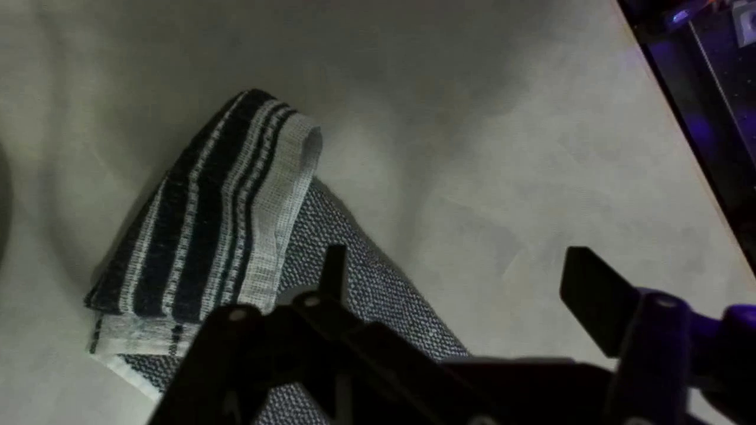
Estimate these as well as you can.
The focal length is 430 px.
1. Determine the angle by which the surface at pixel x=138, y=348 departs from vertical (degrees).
roughly 78 degrees
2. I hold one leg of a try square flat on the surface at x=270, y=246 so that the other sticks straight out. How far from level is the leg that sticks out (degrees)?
roughly 50 degrees
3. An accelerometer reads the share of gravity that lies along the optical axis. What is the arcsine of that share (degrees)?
roughly 70 degrees
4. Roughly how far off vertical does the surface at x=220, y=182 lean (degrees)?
roughly 75 degrees
